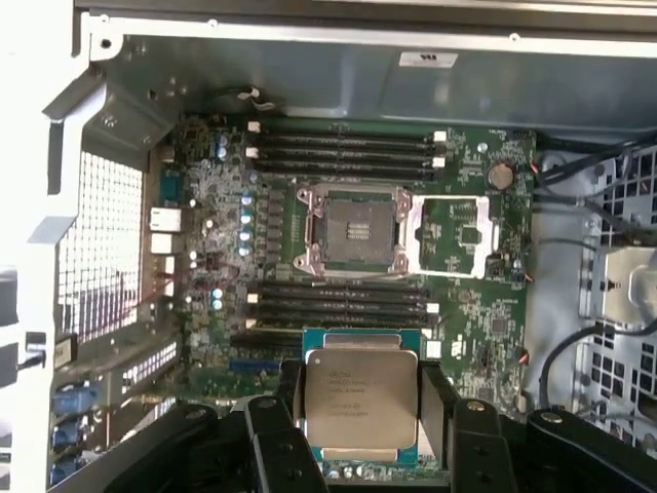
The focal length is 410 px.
(1) How far is the spot at pixel (304, 244) from where the picture was taken? Reply in plain English.
Solution: Somewhere near 13.2 inches.
(2) How far is the cpu at (355, 399) from where the picture was taken? Reply in plain English.
Solution: Somewhere near 6.1 inches.
(3) How far is the spot at pixel (267, 233) from where the picture was taken? Reply in plain English.
Solution: Somewhere near 13.0 inches.
(4) How far is the spot at pixel (197, 423) from where the picture was taken? Reply in plain English.
Solution: Somewhere near 3.9 inches.
(5) How far is the spot at pixel (495, 97) from where the picture was taken? Reply in plain English.
Solution: Somewhere near 10.7 inches.
(6) How far is the spot at pixel (303, 387) from where the picture was taken? Reply in plain English.
Solution: Somewhere near 5.9 inches.
(7) Report the depth value at the spot at pixel (21, 434). Reply in plain English.
Solution: I'd say 7.4 inches.
